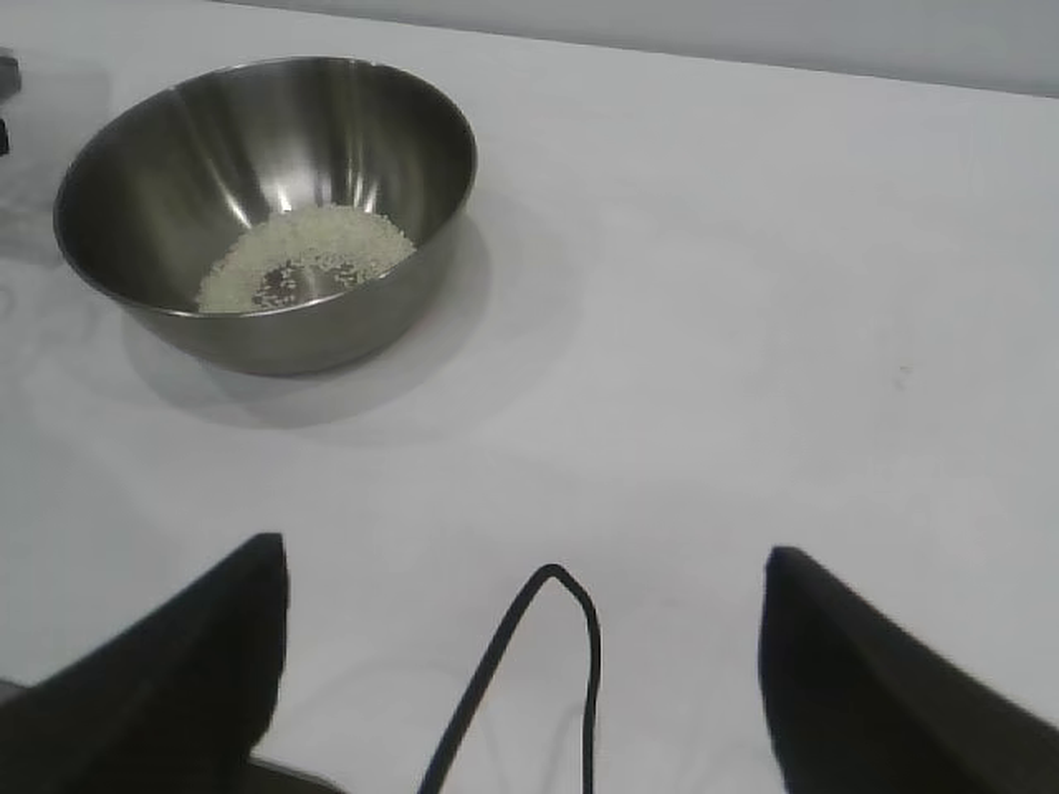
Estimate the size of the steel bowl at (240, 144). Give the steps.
True size: about 20.0 cm
Edge pixels: (55, 215), (455, 215)
Size in the image = 455 - 55 = 400 px
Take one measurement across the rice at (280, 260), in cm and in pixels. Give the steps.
True size: about 11.9 cm
Edge pixels: (201, 285), (394, 225)
Size in the image = sqrt((394 - 201)^2 + (285 - 225)^2) = 202 px
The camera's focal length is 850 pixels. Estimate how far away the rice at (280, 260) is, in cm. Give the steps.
Distance = focal length * true size / size in the image = 850 * 11.9 / 202 = 50.1 cm
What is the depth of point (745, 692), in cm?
35.1
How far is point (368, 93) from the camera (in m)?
0.507
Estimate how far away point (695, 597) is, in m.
0.379
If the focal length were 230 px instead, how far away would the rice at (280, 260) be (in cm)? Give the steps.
Distance = focal length * true size / size in the image = 230 * 11.9 / 202 = 13.5 cm
